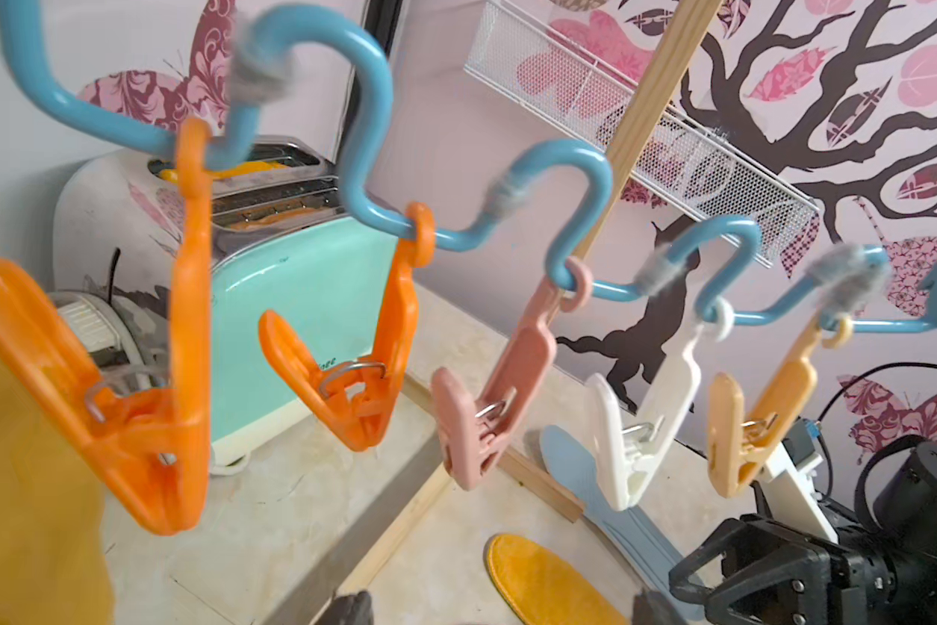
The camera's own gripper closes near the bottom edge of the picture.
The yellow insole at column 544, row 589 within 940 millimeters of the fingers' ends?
yep

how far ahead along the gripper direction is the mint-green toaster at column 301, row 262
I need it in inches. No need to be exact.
12 inches

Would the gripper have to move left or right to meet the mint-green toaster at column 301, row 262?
left

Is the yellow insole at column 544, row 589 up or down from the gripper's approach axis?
down

